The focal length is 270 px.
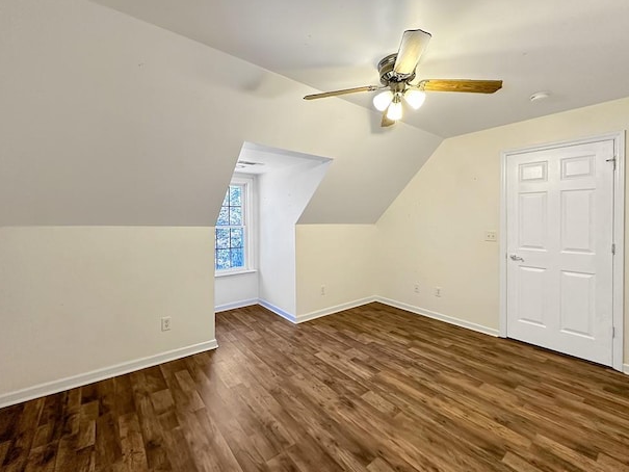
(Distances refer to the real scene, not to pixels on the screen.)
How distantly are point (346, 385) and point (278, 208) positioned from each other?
2.56m

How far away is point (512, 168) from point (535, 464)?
8.78 feet

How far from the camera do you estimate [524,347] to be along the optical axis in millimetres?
2819

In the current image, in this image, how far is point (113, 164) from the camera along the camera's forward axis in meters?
2.08

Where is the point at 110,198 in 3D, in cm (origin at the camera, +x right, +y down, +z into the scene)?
(-167, -31, 227)

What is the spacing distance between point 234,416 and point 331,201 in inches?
98.9

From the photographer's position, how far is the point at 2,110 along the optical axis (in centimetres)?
159

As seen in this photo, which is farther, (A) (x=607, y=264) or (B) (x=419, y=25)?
(A) (x=607, y=264)

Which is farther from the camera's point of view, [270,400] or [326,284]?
[326,284]

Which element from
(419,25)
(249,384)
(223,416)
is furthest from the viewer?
(249,384)

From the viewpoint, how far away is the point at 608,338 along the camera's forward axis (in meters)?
2.39

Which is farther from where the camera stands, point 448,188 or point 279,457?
point 448,188

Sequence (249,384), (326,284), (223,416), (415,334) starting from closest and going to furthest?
1. (223,416)
2. (249,384)
3. (415,334)
4. (326,284)

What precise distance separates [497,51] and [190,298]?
3.29 metres

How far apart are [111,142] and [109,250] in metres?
1.00

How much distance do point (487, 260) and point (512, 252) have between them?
279 mm

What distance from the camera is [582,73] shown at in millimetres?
1939

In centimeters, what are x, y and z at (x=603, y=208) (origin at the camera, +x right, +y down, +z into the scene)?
(265, -25, 240)

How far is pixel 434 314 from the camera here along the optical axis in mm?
3741

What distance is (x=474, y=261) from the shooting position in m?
3.29

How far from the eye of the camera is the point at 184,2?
135 cm

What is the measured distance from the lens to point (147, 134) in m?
2.00

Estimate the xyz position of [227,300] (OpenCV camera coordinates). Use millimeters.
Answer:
(-1363, 1024, 4265)
